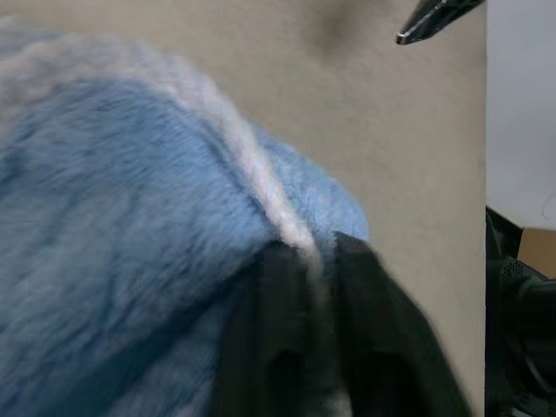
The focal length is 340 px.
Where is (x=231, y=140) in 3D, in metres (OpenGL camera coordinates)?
(-0.013, 0.019, -0.096)

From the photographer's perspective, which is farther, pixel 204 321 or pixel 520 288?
pixel 520 288

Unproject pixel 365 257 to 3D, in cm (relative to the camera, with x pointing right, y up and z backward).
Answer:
(2.1, -1.2, -8.2)

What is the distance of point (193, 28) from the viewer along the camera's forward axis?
140 millimetres

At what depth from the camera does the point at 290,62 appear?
0.172m

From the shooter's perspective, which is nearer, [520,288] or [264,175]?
[264,175]

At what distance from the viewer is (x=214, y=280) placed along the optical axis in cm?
8.0

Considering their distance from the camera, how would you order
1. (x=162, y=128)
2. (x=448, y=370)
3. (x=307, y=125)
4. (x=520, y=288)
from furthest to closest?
1. (x=520, y=288)
2. (x=307, y=125)
3. (x=162, y=128)
4. (x=448, y=370)

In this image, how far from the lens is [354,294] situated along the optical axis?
71mm

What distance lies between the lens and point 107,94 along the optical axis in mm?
83

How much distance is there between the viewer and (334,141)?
16.5cm

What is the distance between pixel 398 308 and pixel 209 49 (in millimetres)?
124

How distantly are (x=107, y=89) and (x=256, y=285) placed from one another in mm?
60

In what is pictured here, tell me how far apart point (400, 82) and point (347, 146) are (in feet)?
0.240

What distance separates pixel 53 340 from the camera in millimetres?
66

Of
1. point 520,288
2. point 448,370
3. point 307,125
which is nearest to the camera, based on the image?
point 448,370

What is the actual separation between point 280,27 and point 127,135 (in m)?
0.128

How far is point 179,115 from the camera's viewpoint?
9.1cm

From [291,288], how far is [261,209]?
25 mm

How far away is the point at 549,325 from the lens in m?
0.243

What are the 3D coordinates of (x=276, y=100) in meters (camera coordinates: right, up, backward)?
(-0.001, 0.050, -0.155)

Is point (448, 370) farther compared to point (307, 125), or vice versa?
point (307, 125)

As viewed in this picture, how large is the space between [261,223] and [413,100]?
0.164 m
